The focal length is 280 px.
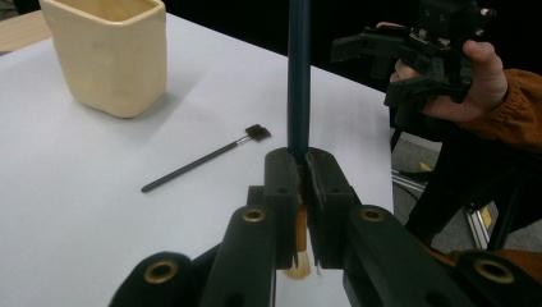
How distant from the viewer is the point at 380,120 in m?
0.44

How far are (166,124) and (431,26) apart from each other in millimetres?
308

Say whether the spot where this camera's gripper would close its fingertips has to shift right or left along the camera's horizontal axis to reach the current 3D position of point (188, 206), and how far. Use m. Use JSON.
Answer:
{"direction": "left", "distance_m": 0.085}

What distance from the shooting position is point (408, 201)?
4.324ft

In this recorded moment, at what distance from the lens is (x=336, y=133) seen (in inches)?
15.36

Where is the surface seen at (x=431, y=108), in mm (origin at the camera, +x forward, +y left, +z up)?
(336, -197, 55)

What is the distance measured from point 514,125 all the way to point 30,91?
55.5 cm

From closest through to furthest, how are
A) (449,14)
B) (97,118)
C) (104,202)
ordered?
(104,202)
(449,14)
(97,118)

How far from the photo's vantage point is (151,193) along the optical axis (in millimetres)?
253

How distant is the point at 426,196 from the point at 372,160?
0.761 feet

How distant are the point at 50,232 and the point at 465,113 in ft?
1.43

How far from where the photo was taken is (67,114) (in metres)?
0.29

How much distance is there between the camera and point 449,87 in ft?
0.81

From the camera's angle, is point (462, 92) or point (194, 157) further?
point (194, 157)

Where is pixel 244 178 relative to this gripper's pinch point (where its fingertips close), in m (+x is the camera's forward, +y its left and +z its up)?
(0.180, 0.037, -0.020)

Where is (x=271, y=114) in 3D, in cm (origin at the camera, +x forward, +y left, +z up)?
(38.1, -0.2, 5.3)

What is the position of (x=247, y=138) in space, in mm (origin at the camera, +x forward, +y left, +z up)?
(333, 27, 17)

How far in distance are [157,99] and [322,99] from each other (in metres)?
0.25

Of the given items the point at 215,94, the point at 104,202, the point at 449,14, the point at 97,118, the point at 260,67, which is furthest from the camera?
the point at 260,67

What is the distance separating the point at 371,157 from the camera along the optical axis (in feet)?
1.22

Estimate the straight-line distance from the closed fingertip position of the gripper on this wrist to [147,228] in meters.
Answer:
0.17

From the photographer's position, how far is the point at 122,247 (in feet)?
0.70

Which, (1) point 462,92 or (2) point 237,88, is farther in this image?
(2) point 237,88

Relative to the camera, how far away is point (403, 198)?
132.2cm

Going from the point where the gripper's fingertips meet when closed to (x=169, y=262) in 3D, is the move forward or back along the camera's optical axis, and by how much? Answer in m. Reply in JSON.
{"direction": "back", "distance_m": 0.054}

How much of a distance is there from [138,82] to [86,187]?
4.45 inches
